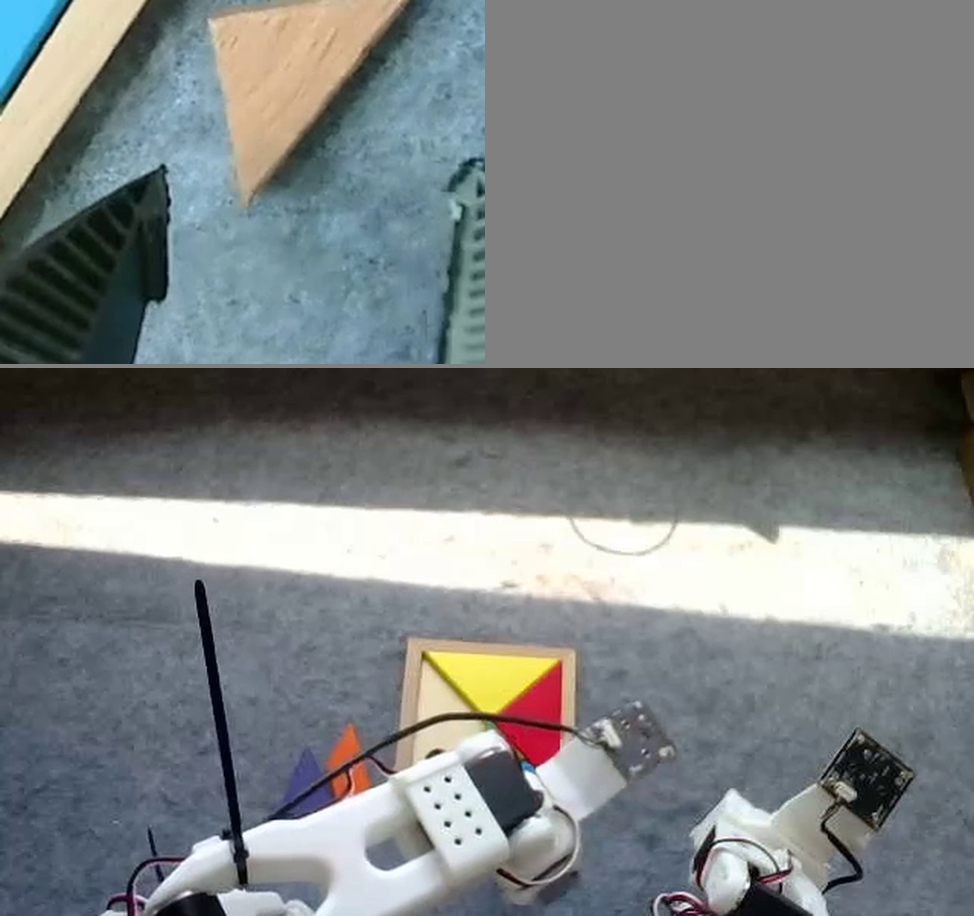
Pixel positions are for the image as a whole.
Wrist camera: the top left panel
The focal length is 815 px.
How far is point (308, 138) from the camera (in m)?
0.147
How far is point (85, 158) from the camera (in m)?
0.150
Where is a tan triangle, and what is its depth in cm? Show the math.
Location: (303, 64)
Edge pixels: (228, 11), (334, 96)
Apparent size = √((334 - 228)² + (96 - 11)²) = 136 px
Physical size ≈ 2.3 cm
Distance from the camera = focal length · physical size / apparent size = 815 · 2.3 / 136 = 13.8 cm
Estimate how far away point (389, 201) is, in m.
0.150
